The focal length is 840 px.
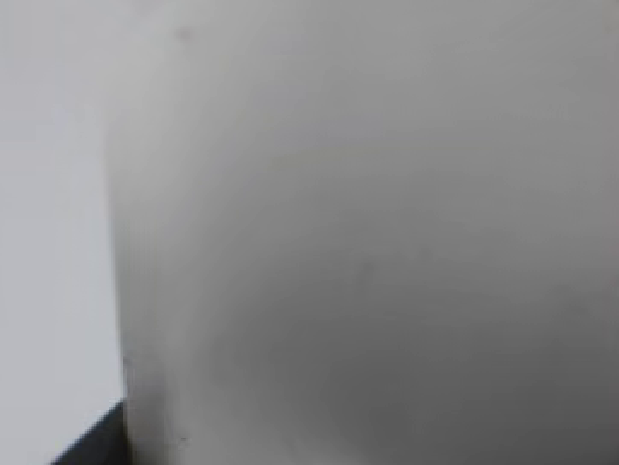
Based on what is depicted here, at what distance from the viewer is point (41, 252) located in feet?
0.775

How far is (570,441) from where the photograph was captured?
10.5cm

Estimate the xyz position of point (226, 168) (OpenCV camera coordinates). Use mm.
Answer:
(-10, -7, 100)

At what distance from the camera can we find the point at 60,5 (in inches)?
8.70

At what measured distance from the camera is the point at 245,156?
3.91 inches

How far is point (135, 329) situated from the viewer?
0.103 metres

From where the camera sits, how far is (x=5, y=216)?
23.5 cm

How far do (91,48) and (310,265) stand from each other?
0.142m

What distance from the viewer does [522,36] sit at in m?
0.095

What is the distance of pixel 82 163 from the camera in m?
0.229

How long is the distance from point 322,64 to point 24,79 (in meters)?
0.151

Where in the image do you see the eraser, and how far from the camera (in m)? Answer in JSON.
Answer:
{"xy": [383, 320], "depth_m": 0.102}

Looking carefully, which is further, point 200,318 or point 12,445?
point 12,445

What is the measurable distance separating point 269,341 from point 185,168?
0.075 ft

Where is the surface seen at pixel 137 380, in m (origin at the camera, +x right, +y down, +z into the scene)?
(-0.021, 0.018, 0.105)

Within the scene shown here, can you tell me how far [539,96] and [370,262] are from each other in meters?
0.028

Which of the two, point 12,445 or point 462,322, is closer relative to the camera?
point 462,322
